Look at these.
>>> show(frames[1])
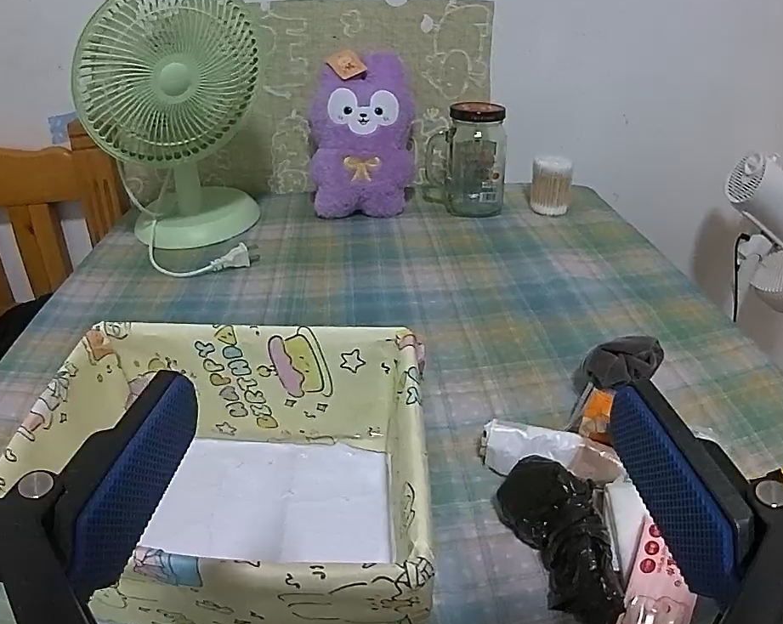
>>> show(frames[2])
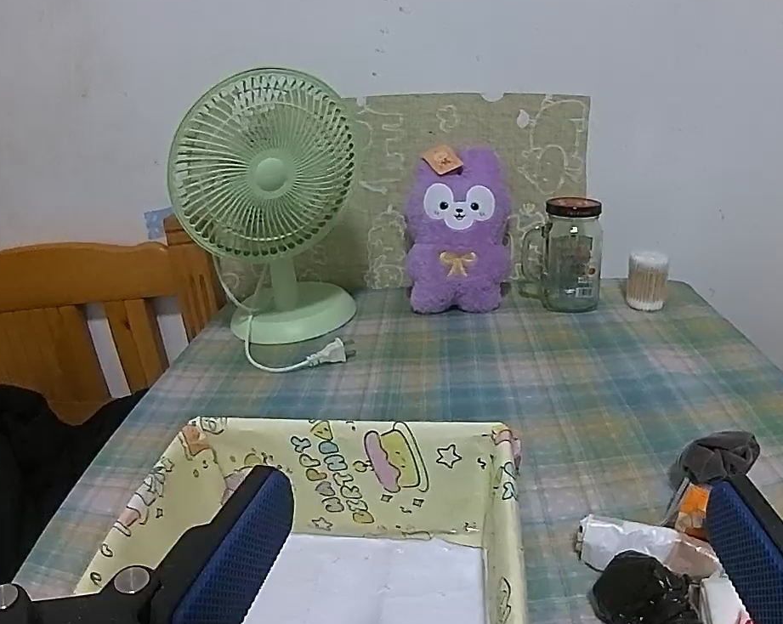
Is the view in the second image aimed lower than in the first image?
no
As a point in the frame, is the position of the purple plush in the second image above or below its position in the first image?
below
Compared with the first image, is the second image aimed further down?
no
